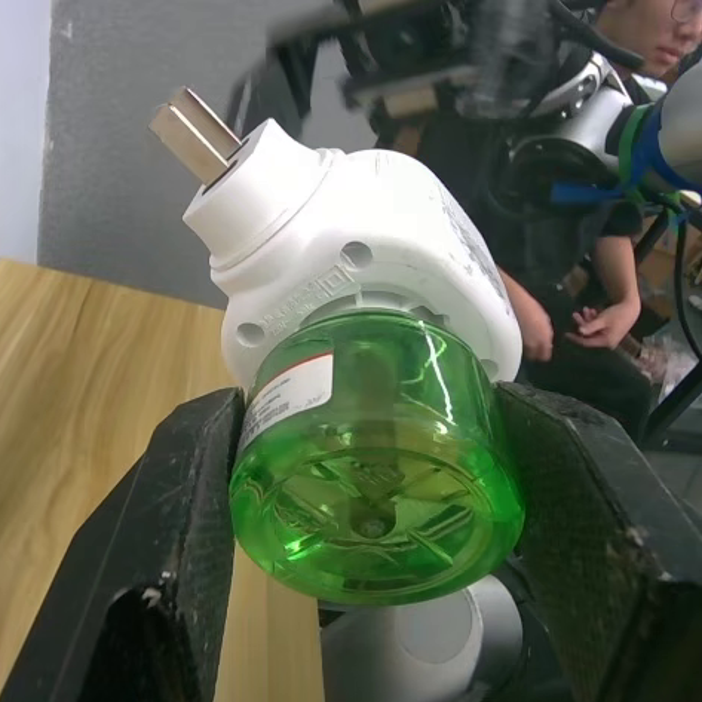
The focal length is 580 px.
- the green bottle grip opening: 3.9 cm
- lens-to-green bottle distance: 8.0 cm
